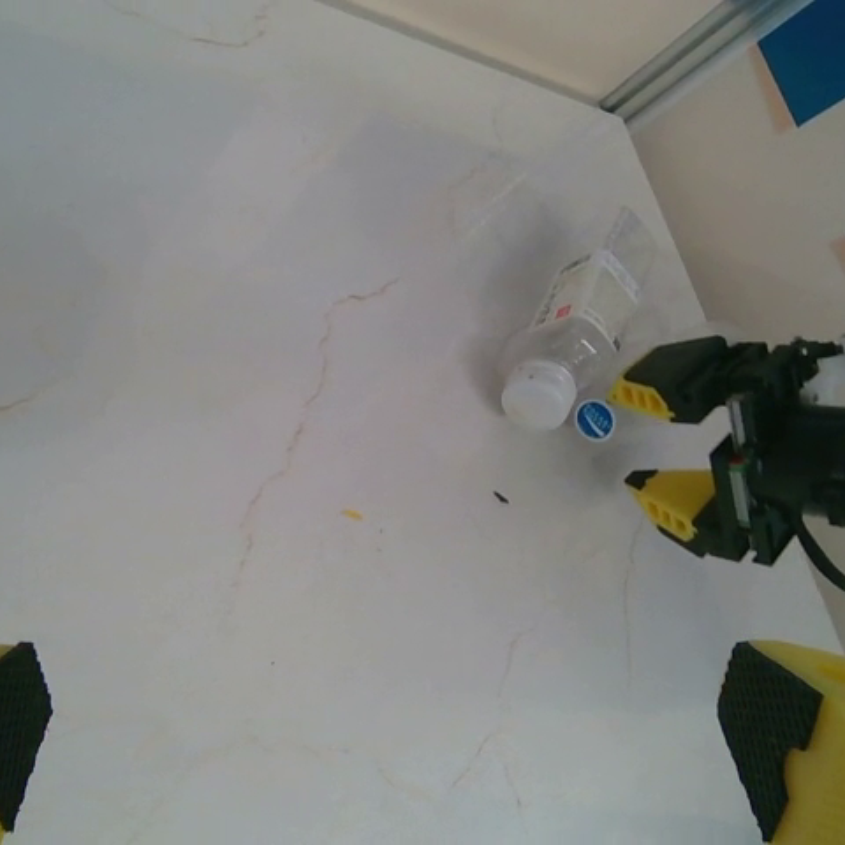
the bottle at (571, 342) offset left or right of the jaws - Right: 0.115 m
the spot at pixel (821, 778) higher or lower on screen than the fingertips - Lower
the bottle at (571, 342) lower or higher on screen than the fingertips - Higher
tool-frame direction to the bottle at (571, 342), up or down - Down
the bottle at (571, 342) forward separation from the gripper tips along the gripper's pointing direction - 0.314 m
